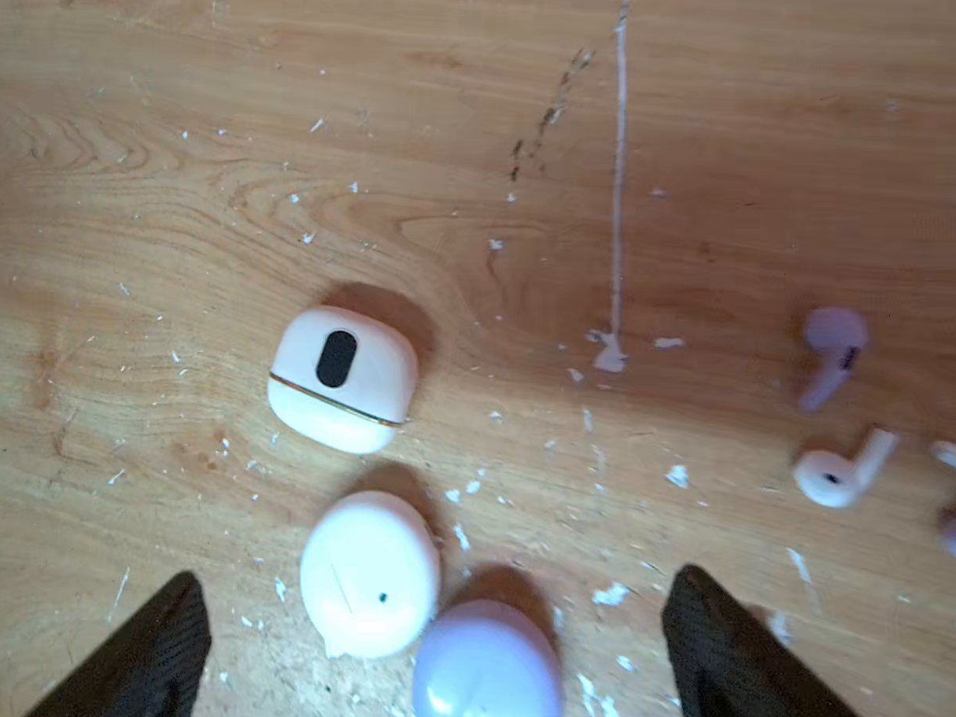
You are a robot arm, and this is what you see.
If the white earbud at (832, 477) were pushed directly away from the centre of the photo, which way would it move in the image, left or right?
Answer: Right.
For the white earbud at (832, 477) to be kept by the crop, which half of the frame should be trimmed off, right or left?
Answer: Left.
